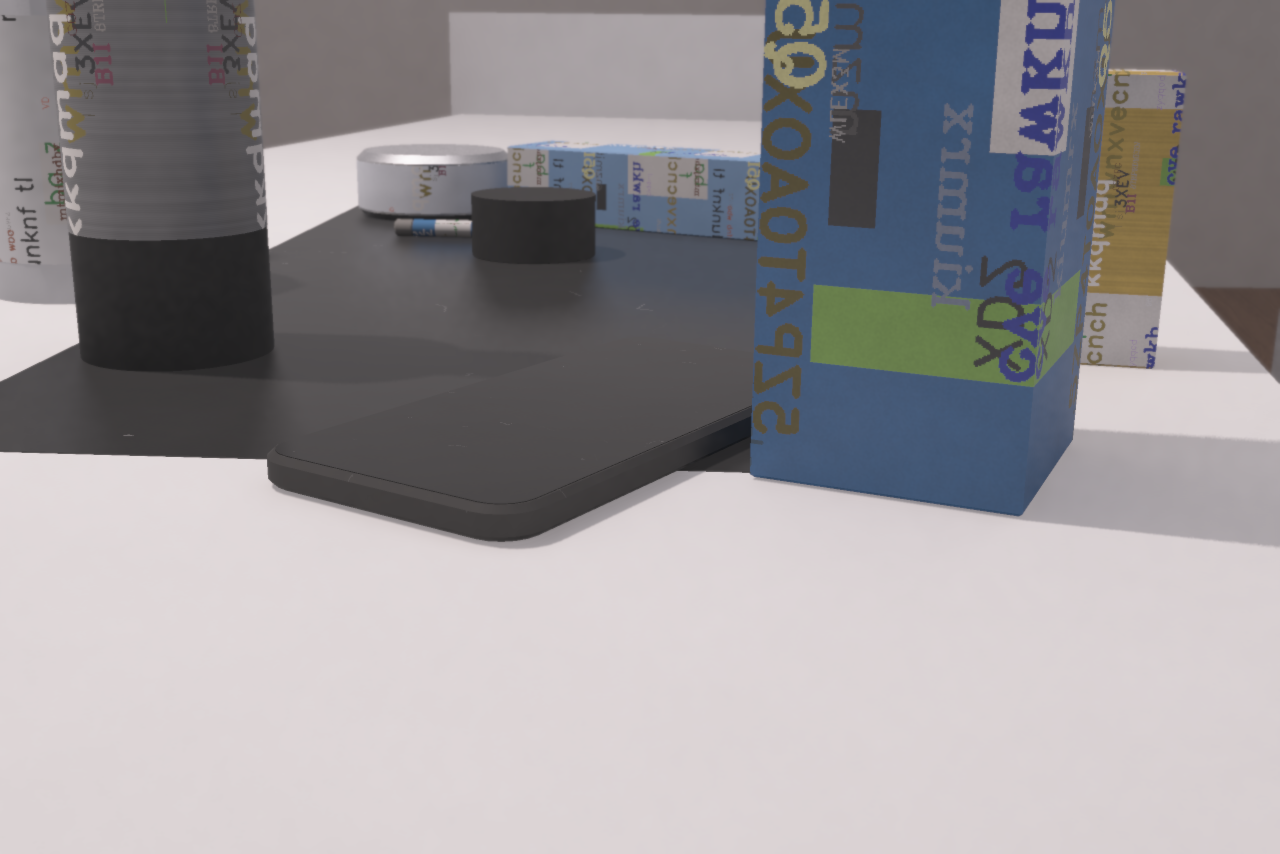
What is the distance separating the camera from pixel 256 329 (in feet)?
1.485

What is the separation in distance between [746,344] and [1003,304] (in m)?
0.182

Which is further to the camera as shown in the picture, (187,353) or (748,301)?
(748,301)

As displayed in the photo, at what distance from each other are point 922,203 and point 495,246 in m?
0.357

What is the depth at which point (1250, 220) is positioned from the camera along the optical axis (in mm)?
4085

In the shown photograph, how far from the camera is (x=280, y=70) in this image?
13.013ft

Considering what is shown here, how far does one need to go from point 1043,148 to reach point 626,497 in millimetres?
117

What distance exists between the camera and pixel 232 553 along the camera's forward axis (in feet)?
0.951

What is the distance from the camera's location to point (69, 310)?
1.731 feet

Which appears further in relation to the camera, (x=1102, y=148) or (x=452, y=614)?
(x=1102, y=148)

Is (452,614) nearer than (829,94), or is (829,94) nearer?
(452,614)

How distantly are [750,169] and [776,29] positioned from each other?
39.4cm

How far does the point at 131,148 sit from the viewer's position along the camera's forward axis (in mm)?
418

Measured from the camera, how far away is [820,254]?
12.60 inches

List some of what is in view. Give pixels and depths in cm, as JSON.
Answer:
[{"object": "cap", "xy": [533, 225], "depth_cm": 63.3}]

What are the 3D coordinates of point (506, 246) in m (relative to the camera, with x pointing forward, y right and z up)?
(0.637, -0.059, 0.080)

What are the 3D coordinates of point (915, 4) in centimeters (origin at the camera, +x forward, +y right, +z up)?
(29.8, 5.7, 8.8)

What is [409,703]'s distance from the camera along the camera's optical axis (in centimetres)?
22.7
